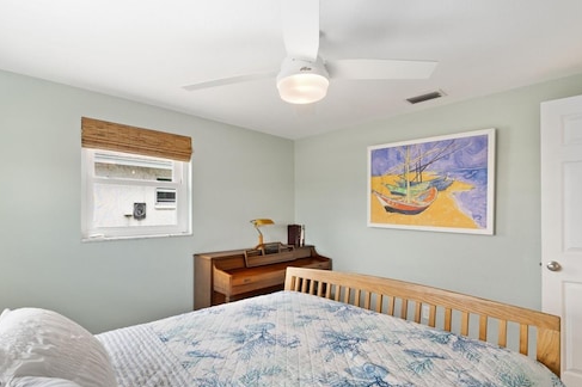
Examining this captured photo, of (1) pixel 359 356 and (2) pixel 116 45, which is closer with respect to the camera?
(1) pixel 359 356

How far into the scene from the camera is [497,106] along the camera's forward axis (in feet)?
8.52

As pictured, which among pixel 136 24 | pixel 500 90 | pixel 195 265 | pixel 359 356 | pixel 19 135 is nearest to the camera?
pixel 359 356

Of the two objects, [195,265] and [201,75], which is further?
[195,265]

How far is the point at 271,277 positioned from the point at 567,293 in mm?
2276

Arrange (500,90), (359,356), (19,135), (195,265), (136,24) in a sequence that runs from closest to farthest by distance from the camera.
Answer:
1. (359,356)
2. (136,24)
3. (19,135)
4. (500,90)
5. (195,265)

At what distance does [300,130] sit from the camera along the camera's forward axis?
3.73 metres

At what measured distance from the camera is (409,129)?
10.1 feet

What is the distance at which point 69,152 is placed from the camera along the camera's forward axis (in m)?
2.33

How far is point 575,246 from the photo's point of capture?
2105mm

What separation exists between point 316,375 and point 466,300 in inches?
35.9

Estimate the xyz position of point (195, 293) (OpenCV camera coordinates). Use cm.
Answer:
(-97, 101, 300)

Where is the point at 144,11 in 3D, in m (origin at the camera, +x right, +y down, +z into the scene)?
(-0.73, -0.89, 1.52)

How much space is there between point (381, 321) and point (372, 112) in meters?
2.10

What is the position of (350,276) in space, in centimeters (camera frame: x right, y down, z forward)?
(41, 58, 209)

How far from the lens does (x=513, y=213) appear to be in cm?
248

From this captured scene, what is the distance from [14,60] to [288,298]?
93.7 inches

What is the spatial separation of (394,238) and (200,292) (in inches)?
80.2

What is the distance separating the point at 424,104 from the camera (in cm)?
287

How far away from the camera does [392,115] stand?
3183 millimetres

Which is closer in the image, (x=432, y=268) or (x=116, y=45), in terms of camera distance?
(x=116, y=45)

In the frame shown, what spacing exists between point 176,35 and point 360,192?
7.84 feet

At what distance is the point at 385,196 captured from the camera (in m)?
3.20
